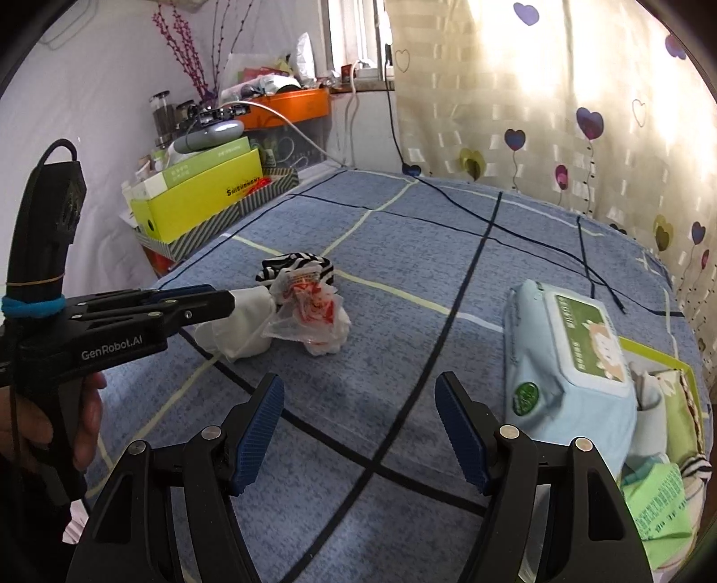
Along the camera's viewing axis, the spot at 192,403 is 19.4 centimetres out.
Between the bag near 309,314 and the pale blue wet-wipe pack near 569,359, the nearer to the camera turns out to be the pale blue wet-wipe pack.
Going straight from the yellow box near 202,202 to the bag near 309,314 covers 40.2 centimetres.
Looking through the camera, the spot at 409,397 is about 19.4 centimetres away.
The depth of the yellow box near 202,202 is 43.6 centimetres.
Seen from the camera, the spot at 268,474 lies at a depth of 15.5 centimetres.
The range from the camera to the spot at 127,376 is 20.9 centimetres.
